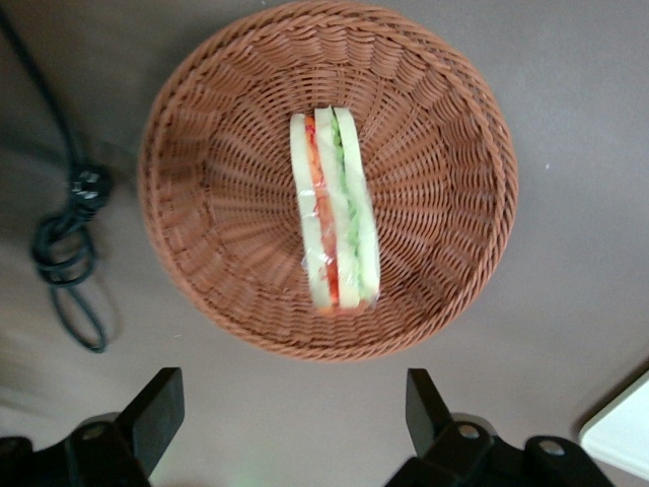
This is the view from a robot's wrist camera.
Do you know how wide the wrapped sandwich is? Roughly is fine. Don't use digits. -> Five centimetres.
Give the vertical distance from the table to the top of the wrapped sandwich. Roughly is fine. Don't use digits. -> Thirteen centimetres.
